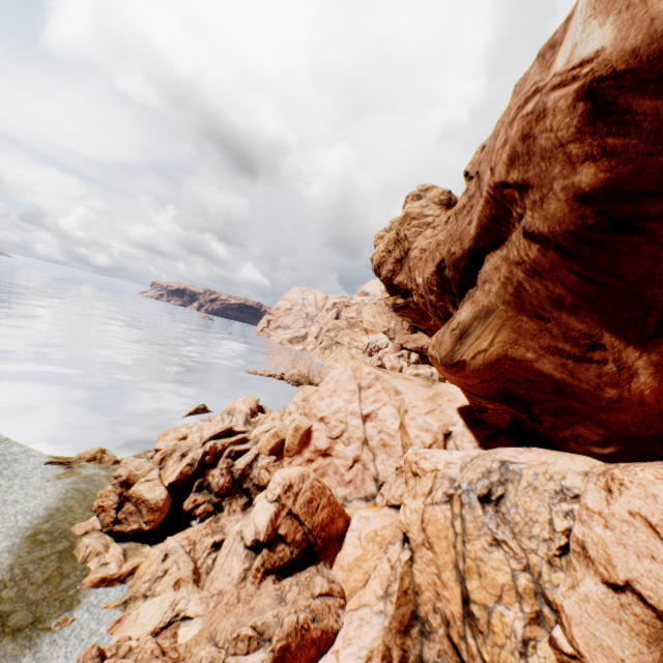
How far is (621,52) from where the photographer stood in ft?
21.8

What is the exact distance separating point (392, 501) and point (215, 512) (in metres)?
9.76

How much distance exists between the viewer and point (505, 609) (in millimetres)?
8719

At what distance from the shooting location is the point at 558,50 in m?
8.15

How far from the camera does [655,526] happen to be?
7172 mm

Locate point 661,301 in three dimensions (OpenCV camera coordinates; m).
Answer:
(7.62, -0.68, 7.66)

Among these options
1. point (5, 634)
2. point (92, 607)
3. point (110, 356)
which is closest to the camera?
point (5, 634)

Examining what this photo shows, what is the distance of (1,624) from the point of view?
10.5 m

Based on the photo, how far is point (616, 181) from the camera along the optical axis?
7.18 metres

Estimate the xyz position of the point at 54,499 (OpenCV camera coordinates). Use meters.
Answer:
(-13.83, 8.40, 16.55)

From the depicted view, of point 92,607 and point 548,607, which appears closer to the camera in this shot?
point 548,607

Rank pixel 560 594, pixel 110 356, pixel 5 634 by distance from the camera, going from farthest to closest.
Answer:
pixel 110 356 → pixel 5 634 → pixel 560 594

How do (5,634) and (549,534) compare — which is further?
(5,634)

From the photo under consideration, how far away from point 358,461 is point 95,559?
1236cm

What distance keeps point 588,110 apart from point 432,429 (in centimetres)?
1282

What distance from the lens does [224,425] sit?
67.5 ft

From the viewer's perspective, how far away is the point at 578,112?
7359 mm

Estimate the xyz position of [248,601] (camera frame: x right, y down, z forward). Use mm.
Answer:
(-2913, 9425, 11578)

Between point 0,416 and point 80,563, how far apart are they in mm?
18999

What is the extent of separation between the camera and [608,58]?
6.82 meters

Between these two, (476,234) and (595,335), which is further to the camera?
(476,234)

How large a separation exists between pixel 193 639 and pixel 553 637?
10272 millimetres

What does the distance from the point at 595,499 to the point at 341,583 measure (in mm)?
9628
